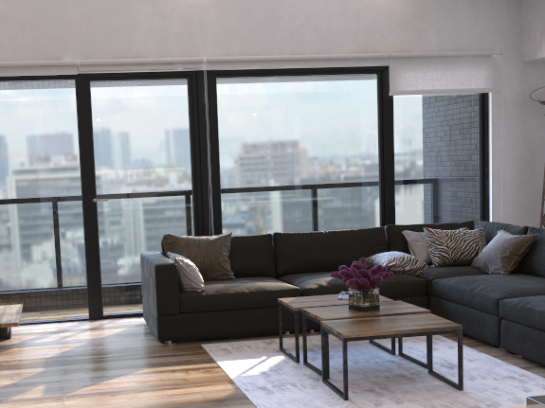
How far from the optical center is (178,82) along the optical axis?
23.3 ft

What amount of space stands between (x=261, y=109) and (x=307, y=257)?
54.7 inches

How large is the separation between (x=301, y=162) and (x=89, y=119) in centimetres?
186

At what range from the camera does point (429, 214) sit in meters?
7.74

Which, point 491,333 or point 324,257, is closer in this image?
point 491,333

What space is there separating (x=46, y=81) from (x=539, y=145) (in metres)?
4.40

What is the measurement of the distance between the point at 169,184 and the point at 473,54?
2.90 meters

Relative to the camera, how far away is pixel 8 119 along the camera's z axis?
673cm

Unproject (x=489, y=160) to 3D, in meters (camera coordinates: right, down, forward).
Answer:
(1.94, -0.38, 7.81)

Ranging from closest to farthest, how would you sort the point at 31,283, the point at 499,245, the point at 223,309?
the point at 223,309 < the point at 499,245 < the point at 31,283

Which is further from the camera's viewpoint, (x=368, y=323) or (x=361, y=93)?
(x=361, y=93)

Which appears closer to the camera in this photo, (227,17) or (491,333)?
(491,333)

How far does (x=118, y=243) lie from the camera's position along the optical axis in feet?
23.0

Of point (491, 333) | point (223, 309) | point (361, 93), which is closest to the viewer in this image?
point (491, 333)

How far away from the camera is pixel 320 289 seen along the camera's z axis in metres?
6.12

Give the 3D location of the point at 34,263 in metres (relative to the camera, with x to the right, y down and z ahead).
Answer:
(-1.97, 0.49, 6.82)

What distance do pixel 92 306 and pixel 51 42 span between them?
2.19 metres

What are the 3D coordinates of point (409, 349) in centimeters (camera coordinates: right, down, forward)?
(89, 95, 550)

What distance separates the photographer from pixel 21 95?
6756 millimetres

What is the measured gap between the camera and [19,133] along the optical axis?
6.76 metres

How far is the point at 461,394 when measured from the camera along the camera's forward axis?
4.42 meters

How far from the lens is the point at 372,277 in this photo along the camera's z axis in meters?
4.93

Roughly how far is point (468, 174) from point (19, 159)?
397 cm
